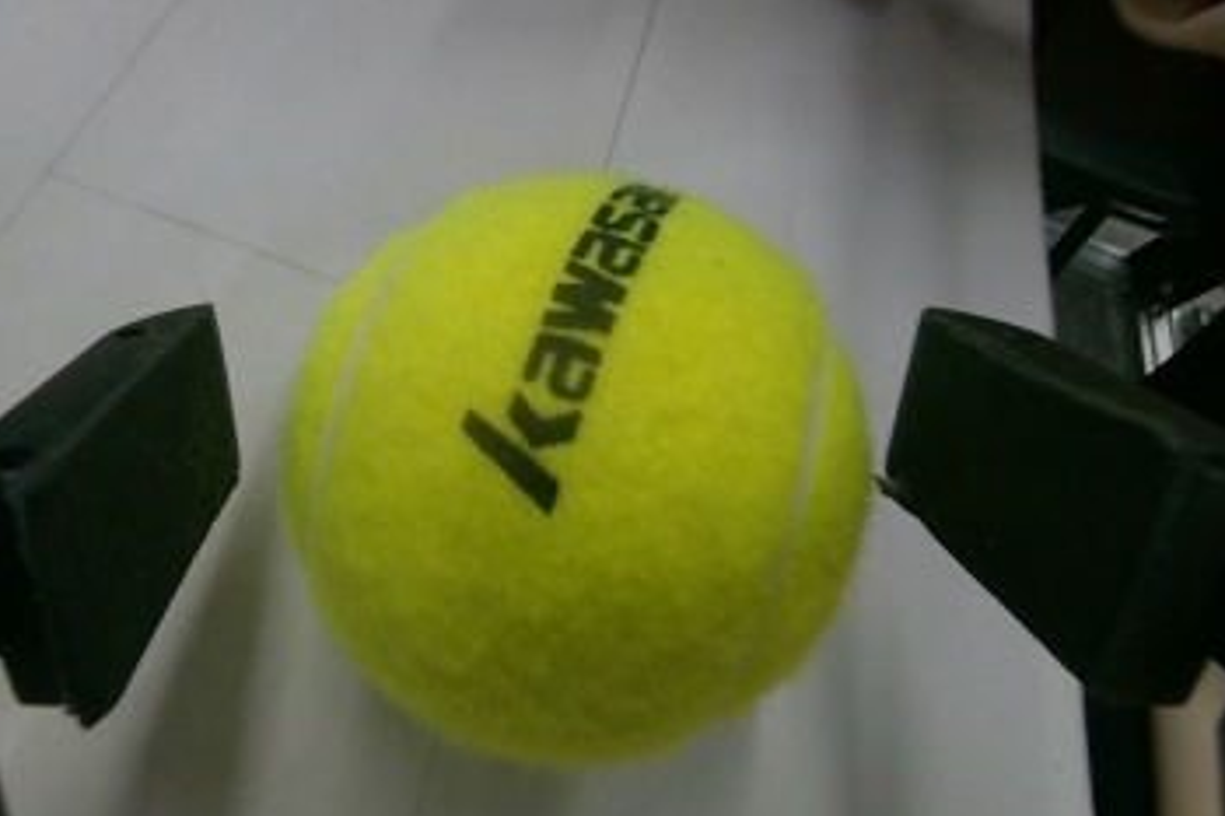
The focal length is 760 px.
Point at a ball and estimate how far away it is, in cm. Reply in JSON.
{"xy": [572, 467], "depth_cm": 6.1}
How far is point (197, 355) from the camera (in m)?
0.082
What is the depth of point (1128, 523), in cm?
6.8
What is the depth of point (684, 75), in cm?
18.0
